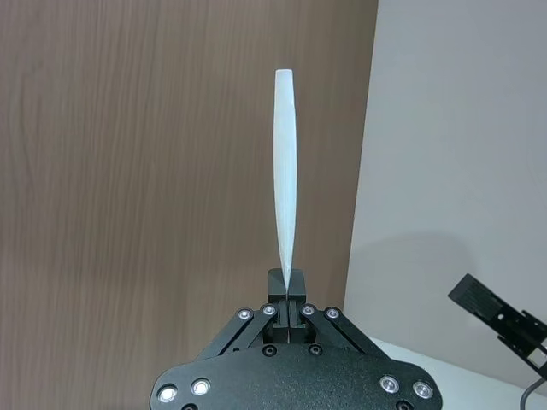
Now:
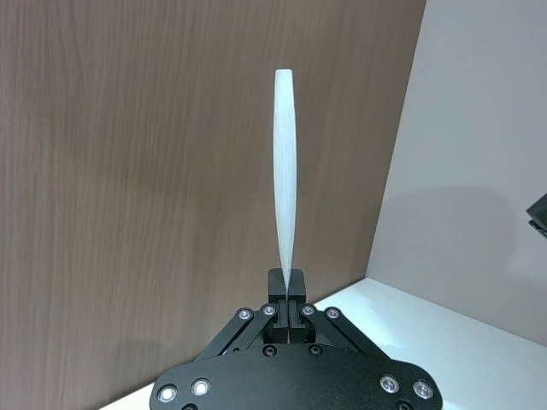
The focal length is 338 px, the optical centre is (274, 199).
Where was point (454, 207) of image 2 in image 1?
[416, 251]
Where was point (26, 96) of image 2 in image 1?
out of view
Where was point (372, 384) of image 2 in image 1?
on the gripper
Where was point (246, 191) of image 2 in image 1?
[208, 265]
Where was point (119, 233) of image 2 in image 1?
[74, 330]
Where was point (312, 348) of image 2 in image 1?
on the gripper
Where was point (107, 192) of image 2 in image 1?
[60, 290]
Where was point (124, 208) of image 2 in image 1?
[79, 303]
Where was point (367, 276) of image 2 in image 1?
hidden
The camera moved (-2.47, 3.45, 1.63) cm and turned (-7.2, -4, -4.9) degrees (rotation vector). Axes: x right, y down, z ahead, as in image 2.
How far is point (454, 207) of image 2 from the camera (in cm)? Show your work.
Match in image 1: (416, 251)
Lens distortion: small
With the camera's turn undone = (416, 251) rotated by (7.2, 4, 4.9) degrees = (439, 222)
Disparity in x = 439 - 454 = -15 px
Pixels from centre = 439 - 274 = 165 px
Depth = (focal length * move right - pixels from centre * move ahead) / disparity = (338 * (-2.47) - 165 * 1.63) / (-15) = (-834.86 - 268.95) / (-15) = -1103.81 / (-15) = 73.6 cm
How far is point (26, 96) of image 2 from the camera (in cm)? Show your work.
Match in image 1: out of view, so can't triangulate
Depth by eye: about 25.2 cm
